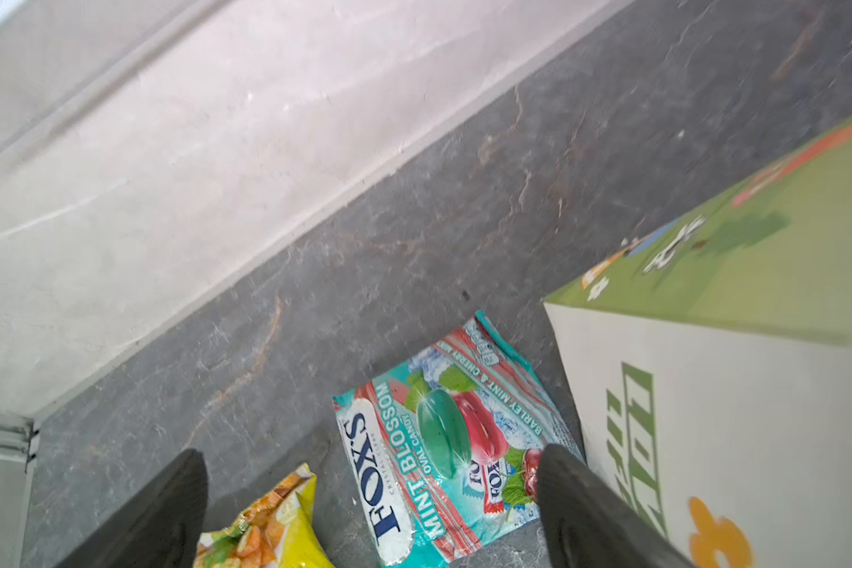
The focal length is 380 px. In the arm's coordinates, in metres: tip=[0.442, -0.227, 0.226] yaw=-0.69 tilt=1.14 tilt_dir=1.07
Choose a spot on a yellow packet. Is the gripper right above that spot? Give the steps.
Yellow packet: at (277, 552)
Going straight down, the gripper lands at: (480, 519)
Gap right in the image ≈ -0.131 m
Gap up in the image ≈ -0.014 m
Image right, in the arm's axes = (cos(yaw), sin(yaw)) = (cos(-0.69), sin(-0.69)) = (0.771, -0.637)
Image up, in the arm's axes = (-sin(yaw), cos(yaw)) = (0.637, 0.771)
Move = gap right * image right + gap up * image up = -0.131 * (0.771, -0.637) + (-0.014) * (0.637, 0.771) = (-0.110, 0.073) m
Goal = tip + move = (0.442, -0.227) + (-0.110, 0.073) = (0.332, -0.154) m
Distance to move = sqrt((-0.110)^2 + 0.073^2) = 0.132 m
Lined up (within 0.02 m)? 0.132 >= 0.02, so no
